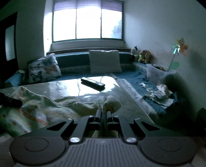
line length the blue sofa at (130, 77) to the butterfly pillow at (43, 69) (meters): 1.51
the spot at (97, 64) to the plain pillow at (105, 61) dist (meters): 0.15
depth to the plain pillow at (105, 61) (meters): 1.79
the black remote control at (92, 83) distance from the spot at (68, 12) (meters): 2.71
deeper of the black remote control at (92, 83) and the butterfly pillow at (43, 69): butterfly pillow
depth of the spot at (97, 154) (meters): 0.04
